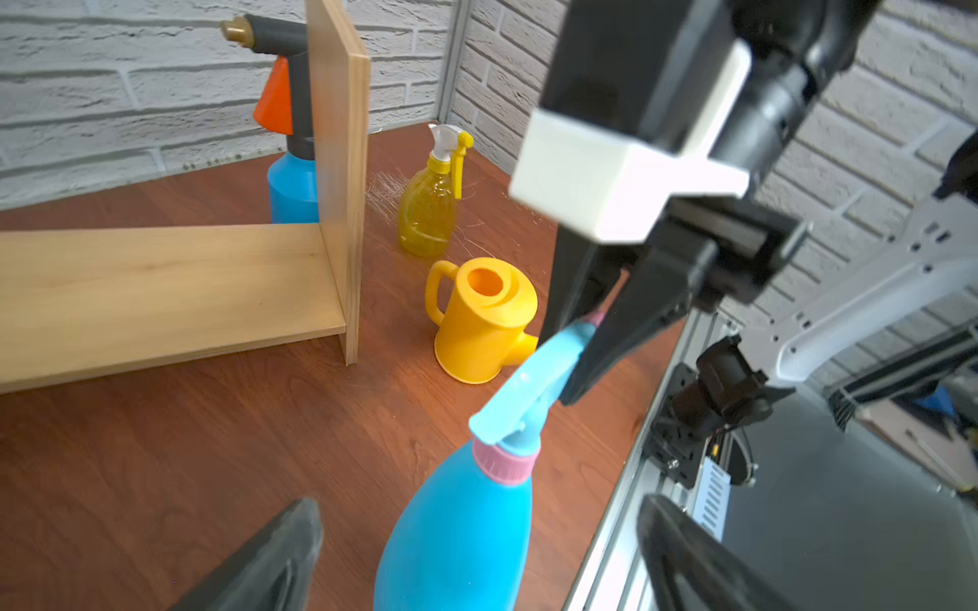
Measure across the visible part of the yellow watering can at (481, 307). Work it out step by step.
Physical span ≈ 14.5 cm
Edge pixels: (477, 258), (488, 381)
Span in the image = √((488 − 477)² + (381 − 258)²) = 123 px
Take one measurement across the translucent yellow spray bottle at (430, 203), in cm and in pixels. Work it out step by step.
Physical span ≈ 18.4 cm
Edge pixels: (415, 255), (453, 127)
Span in the image = √((453 − 415)² + (255 − 127)²) = 134 px
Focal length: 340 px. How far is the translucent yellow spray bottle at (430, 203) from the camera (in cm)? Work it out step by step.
Depth = focal length × physical span / span in the image = 340 × 18.4 / 134 = 46.7 cm
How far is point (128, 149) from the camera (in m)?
0.461
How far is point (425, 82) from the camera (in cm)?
76.7
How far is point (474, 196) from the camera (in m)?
0.680
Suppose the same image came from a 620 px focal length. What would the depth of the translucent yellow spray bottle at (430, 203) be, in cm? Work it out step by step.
Depth = focal length × physical span / span in the image = 620 × 18.4 / 134 = 85.1 cm
